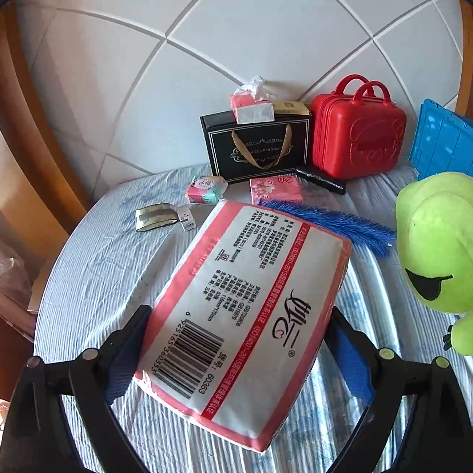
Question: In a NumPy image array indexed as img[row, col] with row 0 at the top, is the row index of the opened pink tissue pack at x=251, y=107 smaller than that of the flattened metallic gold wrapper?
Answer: yes

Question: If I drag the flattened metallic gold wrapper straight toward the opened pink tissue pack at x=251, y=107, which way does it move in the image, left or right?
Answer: right

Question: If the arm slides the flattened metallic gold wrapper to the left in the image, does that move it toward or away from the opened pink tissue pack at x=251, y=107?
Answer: away from

